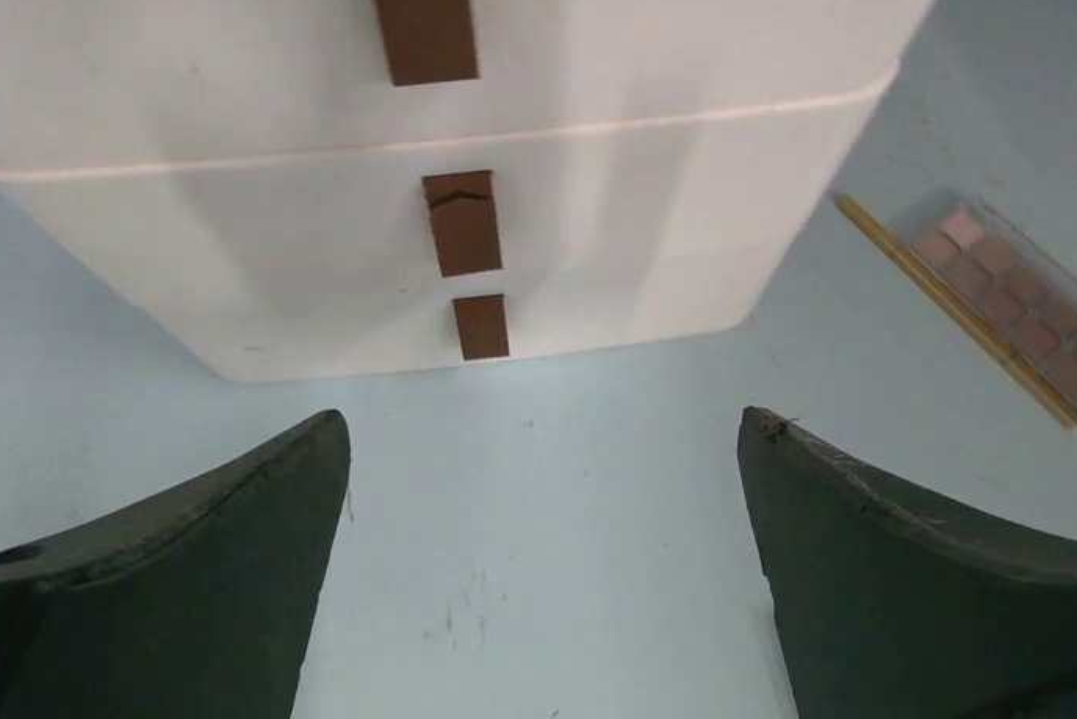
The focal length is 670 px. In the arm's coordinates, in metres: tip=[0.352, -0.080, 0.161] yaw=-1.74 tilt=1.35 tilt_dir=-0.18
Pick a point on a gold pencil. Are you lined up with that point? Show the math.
Gold pencil: at (963, 315)
Going straight down, the gripper lands at: (543, 549)
Offset right in the image ≈ 0.207 m
Offset up in the image ≈ 0.107 m
Image right, in the arm's axes = (cos(yaw), sin(yaw)) = (cos(-1.74), sin(-1.74)) = (-0.168, -0.986)
Image up, in the arm's axes = (-sin(yaw), cos(yaw)) = (0.986, -0.168)
Move = offset right × image right + offset up × image up = 0.207 × (-0.168, -0.986) + 0.107 × (0.986, -0.168) = (0.071, -0.222) m
New position = tip + move = (0.352, -0.080) + (0.071, -0.222) = (0.423, -0.302) m
Distance to move = √(0.071² + (-0.222)²) = 0.233 m
Lined up (within 0.02 m)? 0.233 ≥ 0.02, so no
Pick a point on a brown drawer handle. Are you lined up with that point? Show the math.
Brown drawer handle: at (428, 22)
Going straight down, the gripper lands at: (543, 549)
Offset right in the image ≈ -0.024 m
Offset up in the image ≈ 0.069 m
Image right, in the arm's axes = (cos(yaw), sin(yaw)) = (cos(-1.74), sin(-1.74)) = (-0.168, -0.986)
Image up, in the arm's axes = (-sin(yaw), cos(yaw)) = (0.986, -0.168)
Move = offset right × image right + offset up × image up = -0.024 × (-0.168, -0.986) + 0.069 × (0.986, -0.168) = (0.072, 0.012) m
New position = tip + move = (0.352, -0.080) + (0.072, 0.012) = (0.424, -0.068) m
Distance to move = √(0.072² + 0.012²) = 0.073 m
Lined up (within 0.02 m)? 0.073 ≥ 0.02, so no
